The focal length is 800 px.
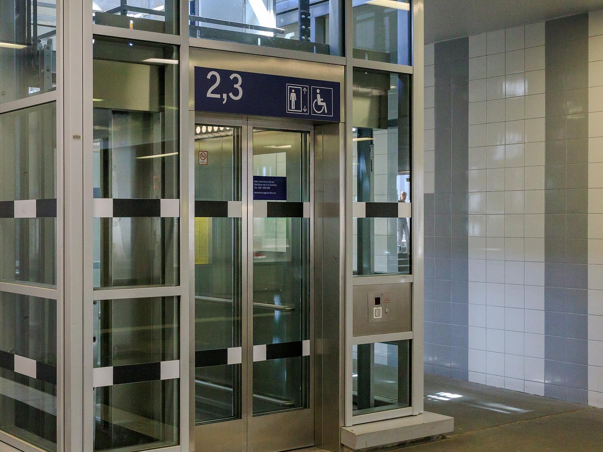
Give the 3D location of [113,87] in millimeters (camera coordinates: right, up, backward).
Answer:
(-1086, 802, -4528)

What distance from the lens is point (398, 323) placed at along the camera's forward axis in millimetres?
5895

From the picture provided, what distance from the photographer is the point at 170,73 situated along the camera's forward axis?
4.74m

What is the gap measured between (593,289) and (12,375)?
4916 mm

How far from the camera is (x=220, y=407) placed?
16.9ft

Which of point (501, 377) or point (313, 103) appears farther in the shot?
point (501, 377)

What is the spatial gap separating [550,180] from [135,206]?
4344mm

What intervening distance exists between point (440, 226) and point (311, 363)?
10.3 feet

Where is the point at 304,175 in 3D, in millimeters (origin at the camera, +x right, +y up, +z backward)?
(19, 353, -5622)

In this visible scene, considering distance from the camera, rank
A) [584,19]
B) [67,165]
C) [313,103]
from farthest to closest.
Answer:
1. [584,19]
2. [313,103]
3. [67,165]

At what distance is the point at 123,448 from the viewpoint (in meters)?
4.58

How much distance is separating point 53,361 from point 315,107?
2361 millimetres

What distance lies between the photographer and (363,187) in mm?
5682

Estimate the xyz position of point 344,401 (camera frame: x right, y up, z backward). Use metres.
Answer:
(0.29, -1.20, -5.50)

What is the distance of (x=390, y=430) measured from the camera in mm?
5602

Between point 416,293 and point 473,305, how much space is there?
225cm

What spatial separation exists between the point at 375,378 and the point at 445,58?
12.5 feet

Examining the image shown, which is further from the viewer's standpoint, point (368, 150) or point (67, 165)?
point (368, 150)

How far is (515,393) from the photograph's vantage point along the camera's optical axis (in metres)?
7.61

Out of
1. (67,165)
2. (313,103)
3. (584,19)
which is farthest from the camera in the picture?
(584,19)

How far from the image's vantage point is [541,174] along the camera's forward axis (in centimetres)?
755

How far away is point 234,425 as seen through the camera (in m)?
5.20
